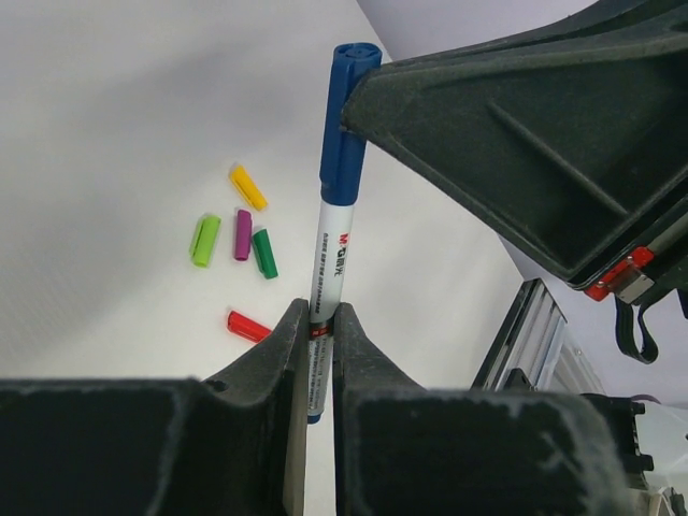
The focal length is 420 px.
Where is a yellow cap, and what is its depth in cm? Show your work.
Location: (240, 177)
Edges: (233, 168), (261, 208)
Size in the image = sqrt((261 - 233)**2 + (208 - 168)**2) = 49 px
Physical size ~ 4.1 cm
Distance from the camera = focal length * physical size / size in the image = 420 * 4.1 / 49 = 35.1 cm
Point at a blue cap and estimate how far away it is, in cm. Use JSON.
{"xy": [355, 59], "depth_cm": 10.0}
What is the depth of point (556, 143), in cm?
10.6
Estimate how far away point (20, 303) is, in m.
0.24
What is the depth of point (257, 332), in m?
0.33
